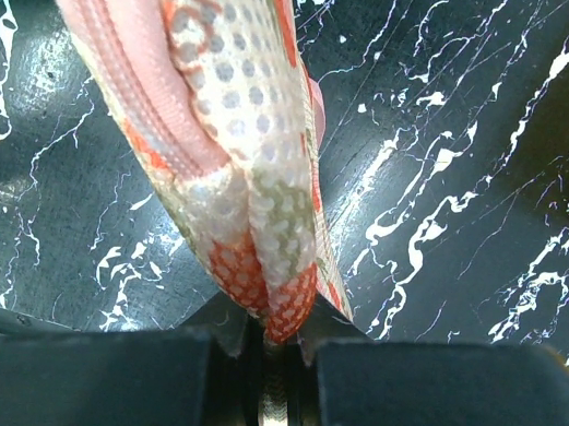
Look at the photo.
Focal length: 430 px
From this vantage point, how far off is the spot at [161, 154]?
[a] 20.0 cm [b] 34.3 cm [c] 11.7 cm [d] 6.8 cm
d
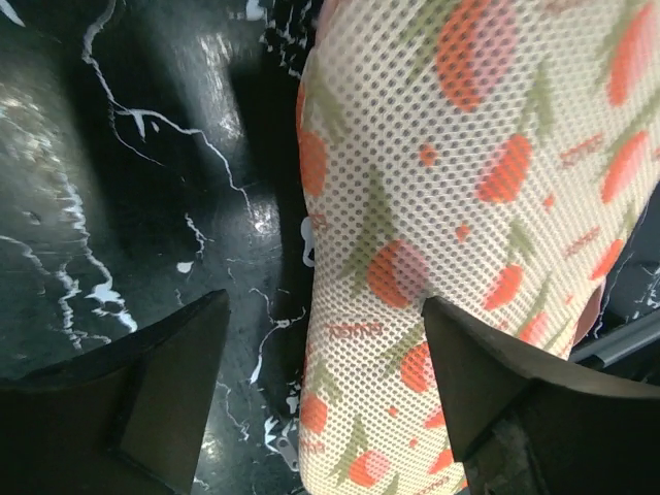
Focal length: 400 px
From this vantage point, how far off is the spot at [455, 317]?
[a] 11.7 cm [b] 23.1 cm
a
